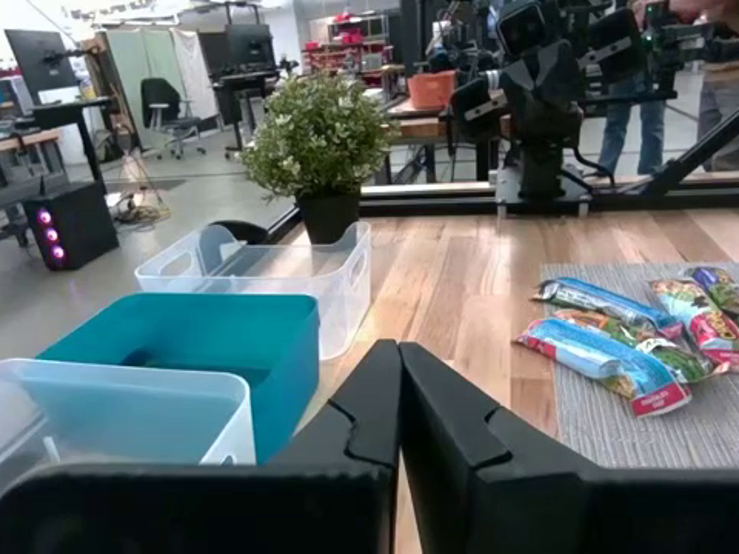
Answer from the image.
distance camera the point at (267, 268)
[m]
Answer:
0.618 m
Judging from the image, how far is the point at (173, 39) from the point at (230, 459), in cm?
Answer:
526.3 cm
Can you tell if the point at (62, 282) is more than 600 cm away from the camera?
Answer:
no
